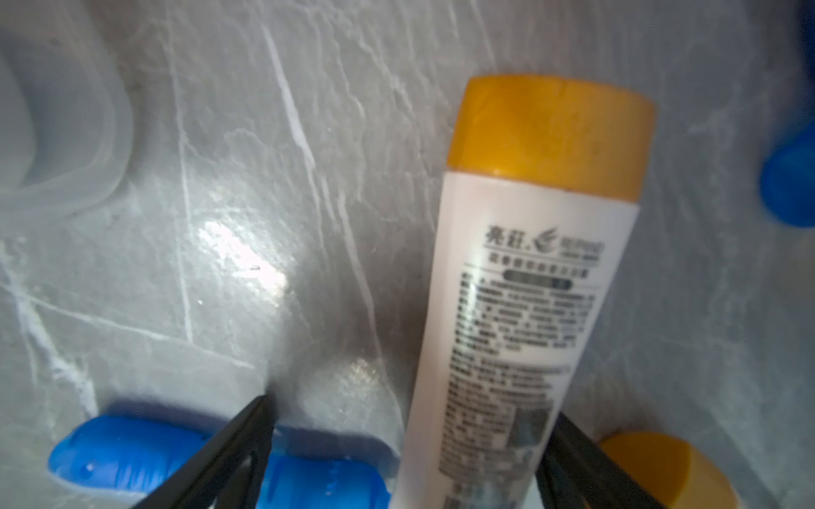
Move the jaws to point at the bottle at (510, 241): how far each way? Report lengths in centimetres.
Answer: right by 2.2, up by 6.4
